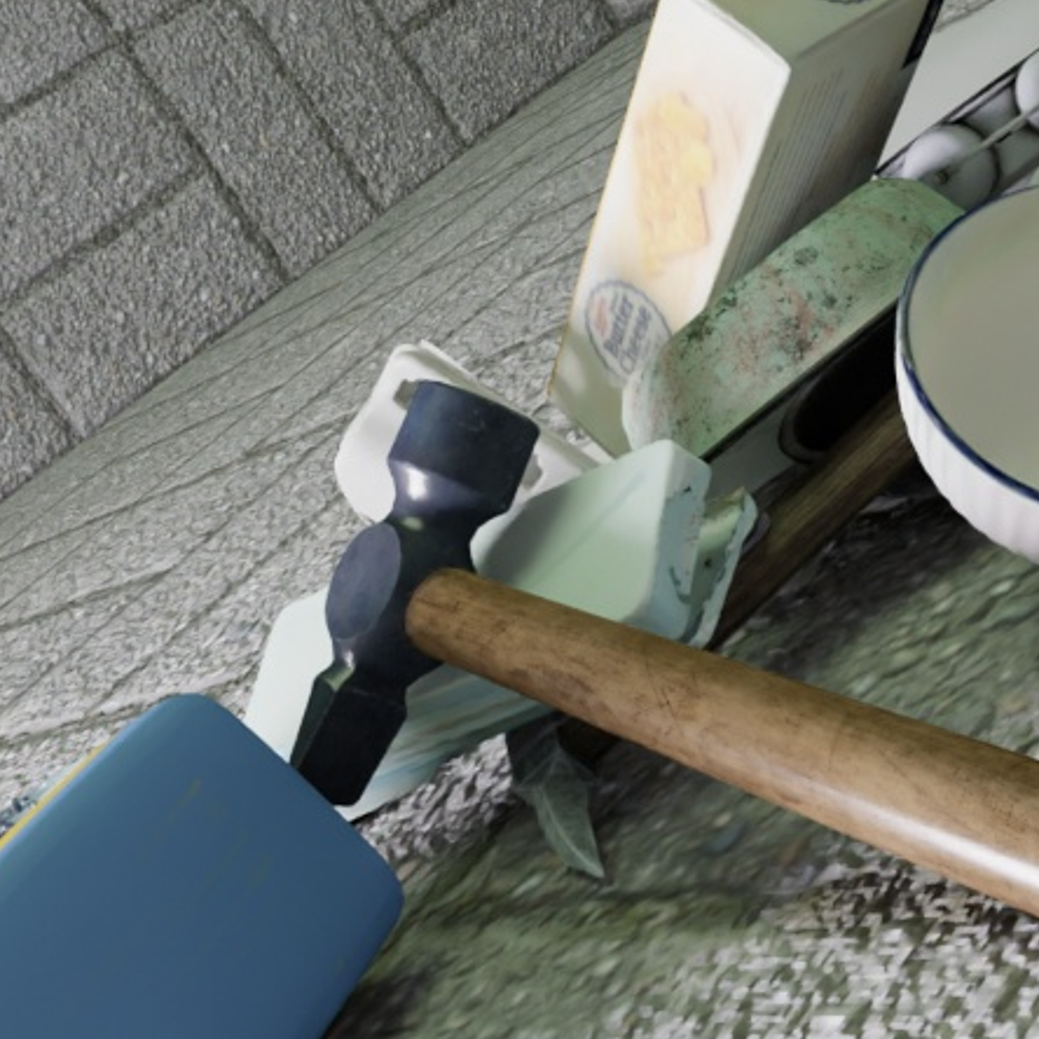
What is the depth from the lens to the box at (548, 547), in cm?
68.0
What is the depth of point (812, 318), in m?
0.697
